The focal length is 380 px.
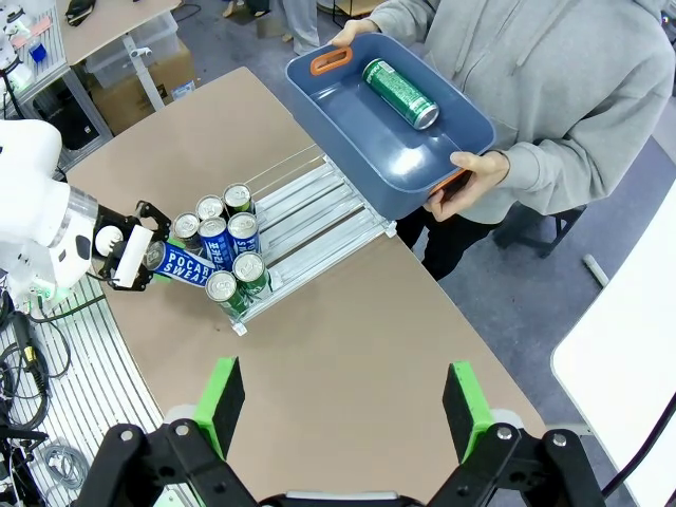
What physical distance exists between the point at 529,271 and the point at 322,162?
1.365 metres

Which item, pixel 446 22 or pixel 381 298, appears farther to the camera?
pixel 381 298

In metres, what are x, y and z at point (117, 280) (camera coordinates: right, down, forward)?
(-0.264, 0.021, 0.405)

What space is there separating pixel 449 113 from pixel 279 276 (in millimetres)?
436

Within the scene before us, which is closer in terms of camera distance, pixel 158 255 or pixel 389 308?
pixel 158 255

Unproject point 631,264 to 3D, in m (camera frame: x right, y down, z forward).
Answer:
(0.766, 0.004, 0.779)

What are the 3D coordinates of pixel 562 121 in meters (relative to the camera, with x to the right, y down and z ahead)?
(0.358, -0.223, 0.499)

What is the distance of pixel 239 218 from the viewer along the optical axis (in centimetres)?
63.5

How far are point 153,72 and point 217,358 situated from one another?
68.87 inches

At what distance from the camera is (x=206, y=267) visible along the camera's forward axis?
63.1 centimetres

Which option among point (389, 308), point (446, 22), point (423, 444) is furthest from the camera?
point (389, 308)

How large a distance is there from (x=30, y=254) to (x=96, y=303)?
0.741 feet

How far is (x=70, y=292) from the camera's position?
0.850m

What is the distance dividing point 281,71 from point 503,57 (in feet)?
6.323

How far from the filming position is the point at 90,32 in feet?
4.109

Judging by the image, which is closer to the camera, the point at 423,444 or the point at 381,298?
the point at 423,444

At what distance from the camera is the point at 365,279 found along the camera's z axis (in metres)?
0.747

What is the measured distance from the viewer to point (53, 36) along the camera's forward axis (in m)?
1.299

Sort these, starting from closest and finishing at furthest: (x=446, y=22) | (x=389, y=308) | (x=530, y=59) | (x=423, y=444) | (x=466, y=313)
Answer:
1. (x=530, y=59)
2. (x=446, y=22)
3. (x=423, y=444)
4. (x=389, y=308)
5. (x=466, y=313)

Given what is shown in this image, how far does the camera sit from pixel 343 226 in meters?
0.783

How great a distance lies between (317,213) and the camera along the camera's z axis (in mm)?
792

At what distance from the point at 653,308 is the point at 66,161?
253.5 cm

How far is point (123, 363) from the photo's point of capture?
2.620 feet
